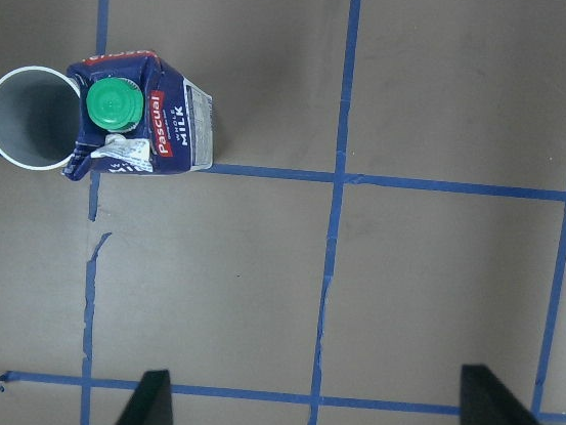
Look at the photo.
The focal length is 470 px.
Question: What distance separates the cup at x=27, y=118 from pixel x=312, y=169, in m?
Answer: The estimated distance from pixel x=312, y=169 to the cup at x=27, y=118 is 0.268 m.

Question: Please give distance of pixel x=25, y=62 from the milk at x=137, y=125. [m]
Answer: The 3D distance between pixel x=25, y=62 and the milk at x=137, y=125 comes to 0.260 m.

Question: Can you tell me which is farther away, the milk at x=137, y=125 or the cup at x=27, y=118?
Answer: Of the milk at x=137, y=125 and the cup at x=27, y=118, the more distant from the viewpoint is the cup.

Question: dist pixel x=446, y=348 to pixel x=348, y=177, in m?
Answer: The distance of pixel x=446, y=348 from pixel x=348, y=177 is about 0.210 m.

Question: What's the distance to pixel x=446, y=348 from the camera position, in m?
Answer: The image puts pixel x=446, y=348 at a depth of 0.502 m.

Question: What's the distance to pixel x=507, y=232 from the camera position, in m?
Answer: Along the camera's viewing axis, pixel x=507, y=232 is 0.484 m out.

